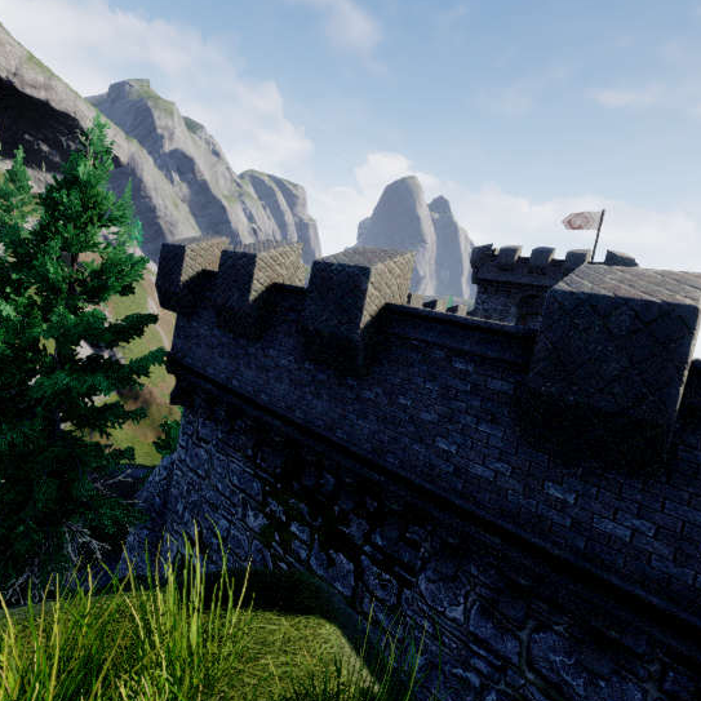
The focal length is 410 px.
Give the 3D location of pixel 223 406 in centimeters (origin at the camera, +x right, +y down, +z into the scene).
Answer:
(-307, 132, 996)

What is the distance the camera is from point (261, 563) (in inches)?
372

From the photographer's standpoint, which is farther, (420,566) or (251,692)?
(420,566)

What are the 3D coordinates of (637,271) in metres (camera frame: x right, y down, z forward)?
(3.51, -0.98, 5.15)

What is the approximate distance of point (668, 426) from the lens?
13.7ft

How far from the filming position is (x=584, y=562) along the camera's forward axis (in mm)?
5012

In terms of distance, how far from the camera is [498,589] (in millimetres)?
6159

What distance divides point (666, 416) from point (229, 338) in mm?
8180

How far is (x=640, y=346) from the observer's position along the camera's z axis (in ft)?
14.1

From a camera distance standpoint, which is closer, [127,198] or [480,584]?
[480,584]

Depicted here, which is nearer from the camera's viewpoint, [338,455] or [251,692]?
[251,692]

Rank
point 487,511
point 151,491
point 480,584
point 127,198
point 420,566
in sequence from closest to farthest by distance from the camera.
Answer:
point 487,511 → point 480,584 → point 420,566 → point 151,491 → point 127,198

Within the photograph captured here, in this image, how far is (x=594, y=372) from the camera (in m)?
4.54

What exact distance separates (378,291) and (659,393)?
3.87 metres

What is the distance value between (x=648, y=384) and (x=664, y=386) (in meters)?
0.12

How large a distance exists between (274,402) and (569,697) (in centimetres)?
622

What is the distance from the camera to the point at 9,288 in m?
9.24

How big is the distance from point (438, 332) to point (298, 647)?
428 cm

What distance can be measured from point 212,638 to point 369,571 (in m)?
4.91

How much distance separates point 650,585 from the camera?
15.3 feet

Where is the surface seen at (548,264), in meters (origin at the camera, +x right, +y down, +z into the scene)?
(15.20, -6.76, 32.12)

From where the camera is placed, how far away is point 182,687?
251 cm

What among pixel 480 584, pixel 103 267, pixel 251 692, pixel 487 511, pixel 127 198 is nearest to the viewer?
pixel 251 692
